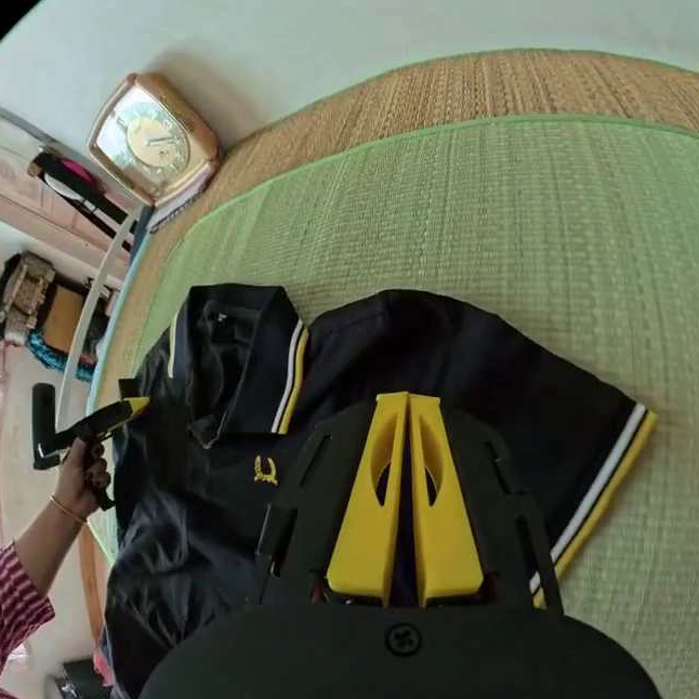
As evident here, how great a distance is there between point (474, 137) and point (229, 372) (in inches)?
14.19

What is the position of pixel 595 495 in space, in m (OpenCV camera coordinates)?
(0.131, 0.074, 0.114)

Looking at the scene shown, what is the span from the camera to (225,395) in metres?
0.314

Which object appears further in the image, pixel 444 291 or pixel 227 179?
pixel 227 179

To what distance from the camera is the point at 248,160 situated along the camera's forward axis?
0.561 metres

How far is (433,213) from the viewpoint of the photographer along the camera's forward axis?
0.836ft

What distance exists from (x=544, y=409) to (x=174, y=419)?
0.408 m

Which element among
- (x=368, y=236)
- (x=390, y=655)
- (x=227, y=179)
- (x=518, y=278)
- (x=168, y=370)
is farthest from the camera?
(x=227, y=179)

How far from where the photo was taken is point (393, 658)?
33 mm

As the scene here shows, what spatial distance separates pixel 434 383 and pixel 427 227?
0.141m

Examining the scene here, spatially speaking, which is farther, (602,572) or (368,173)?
(368,173)

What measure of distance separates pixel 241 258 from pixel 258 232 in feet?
0.134

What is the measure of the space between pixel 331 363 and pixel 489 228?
16.6 cm

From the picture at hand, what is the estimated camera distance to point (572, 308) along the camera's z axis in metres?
0.167

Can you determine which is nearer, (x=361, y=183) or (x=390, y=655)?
(x=390, y=655)

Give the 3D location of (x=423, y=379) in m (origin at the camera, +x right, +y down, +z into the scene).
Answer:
(0.050, 0.020, 0.201)

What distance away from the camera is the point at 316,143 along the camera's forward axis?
1.431 ft

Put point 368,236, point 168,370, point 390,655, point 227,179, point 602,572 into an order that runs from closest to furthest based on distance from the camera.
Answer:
1. point 390,655
2. point 602,572
3. point 368,236
4. point 168,370
5. point 227,179

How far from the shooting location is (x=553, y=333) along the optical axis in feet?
0.556

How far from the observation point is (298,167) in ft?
1.407

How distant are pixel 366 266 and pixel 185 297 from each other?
0.345 meters

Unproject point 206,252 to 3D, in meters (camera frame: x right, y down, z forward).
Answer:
(-0.240, -0.165, 0.478)

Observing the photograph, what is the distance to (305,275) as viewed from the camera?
0.309 m
